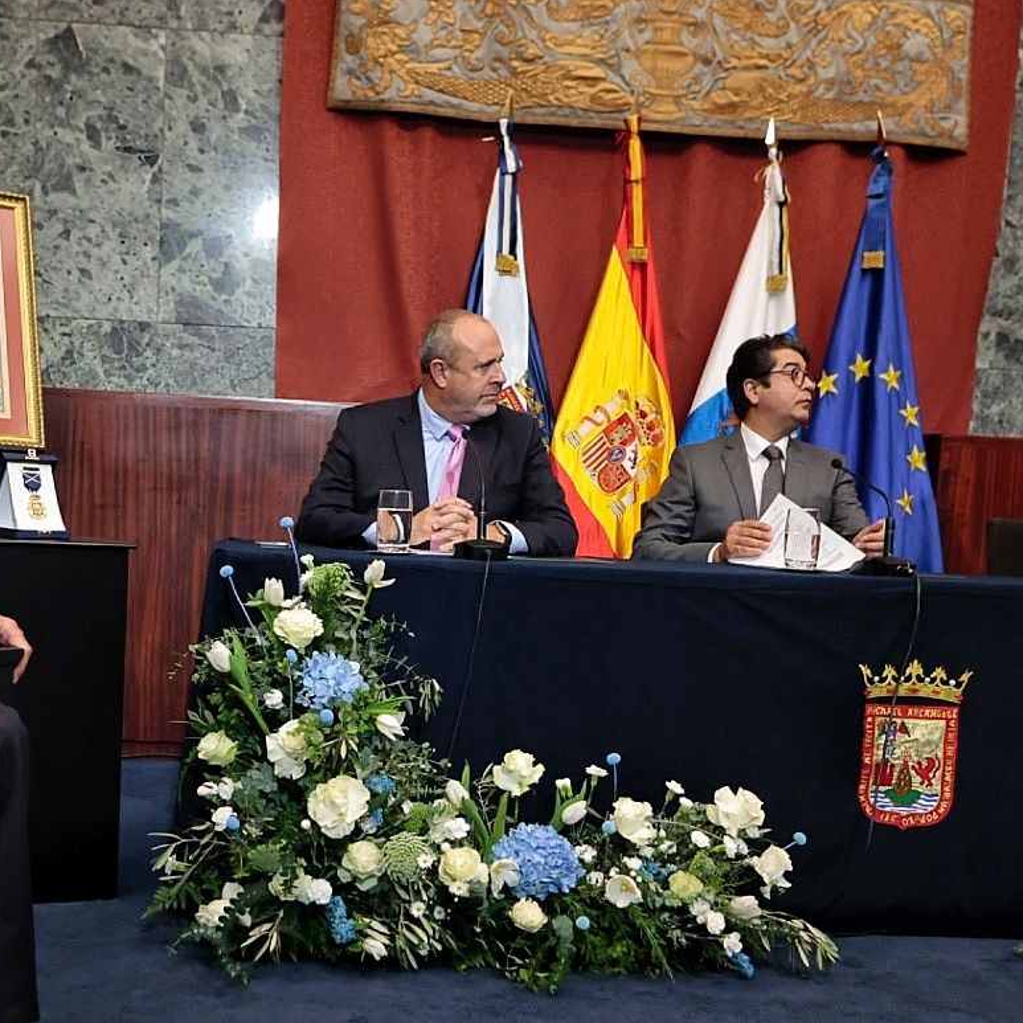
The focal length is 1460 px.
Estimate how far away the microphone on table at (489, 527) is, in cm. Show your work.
Edge pixels: (466, 431), (461, 556)
Actual span ~ 23.9 cm
Span in the image = sqrt((466 - 461)**2 + (556 - 431)**2) = 125 px
Depth = focal length * actual span / span in the image = 1460 * 23.9 / 125 = 279.2 cm
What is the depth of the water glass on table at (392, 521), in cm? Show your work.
Edge pixels: (396, 489), (391, 553)
Actual span ~ 12.5 cm
Span in the image = sqrt((396 - 391)**2 + (553 - 489)**2) = 64 px
Depth = focal length * actual span / span in the image = 1460 * 12.5 / 64 = 285.2 cm
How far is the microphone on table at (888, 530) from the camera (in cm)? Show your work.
Edge pixels: (879, 487), (882, 576)
Actual span ~ 17.2 cm
Span in the image = sqrt((882 - 879)**2 + (576 - 487)**2) = 89 px
Depth = focal length * actual span / span in the image = 1460 * 17.2 / 89 = 282.2 cm
